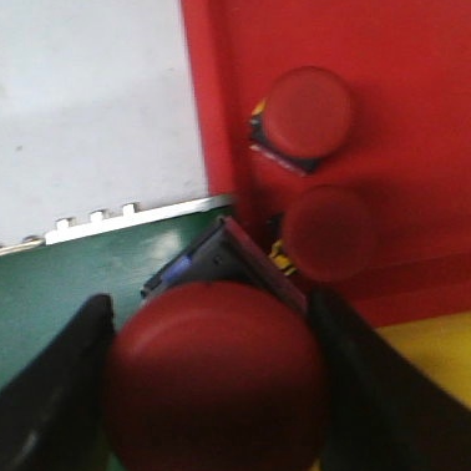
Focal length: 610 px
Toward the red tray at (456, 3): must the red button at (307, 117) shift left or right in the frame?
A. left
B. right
B. right

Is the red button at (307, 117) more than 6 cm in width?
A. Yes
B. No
B. No

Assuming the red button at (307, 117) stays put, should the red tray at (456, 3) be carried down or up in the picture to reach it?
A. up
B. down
B. down

